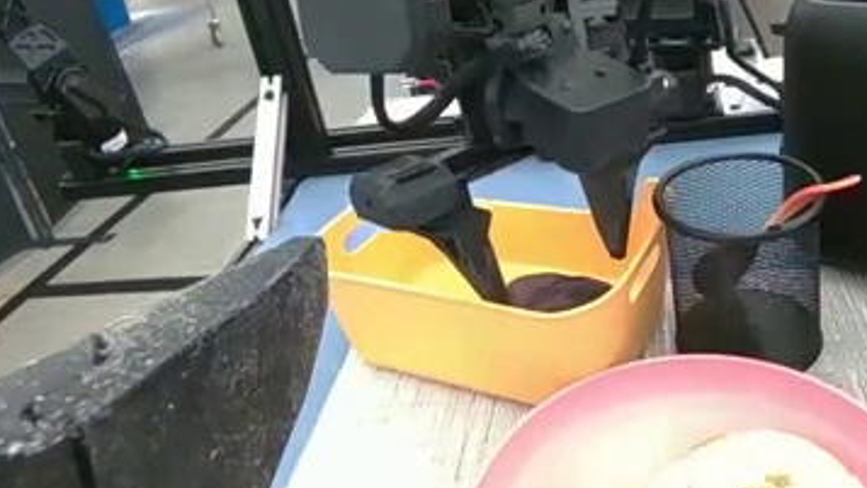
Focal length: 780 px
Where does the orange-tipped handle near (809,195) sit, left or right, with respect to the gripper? Pretty sure it's right.
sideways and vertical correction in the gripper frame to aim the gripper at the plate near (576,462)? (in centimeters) The gripper should go 0.8 cm to the right and 22.2 cm down.
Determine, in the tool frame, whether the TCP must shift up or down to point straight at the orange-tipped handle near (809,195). Move the gripper down.
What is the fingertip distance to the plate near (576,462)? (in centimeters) I estimate 29.6 cm.
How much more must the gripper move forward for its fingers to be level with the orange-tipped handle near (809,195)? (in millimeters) 213 mm in the pointing direction.
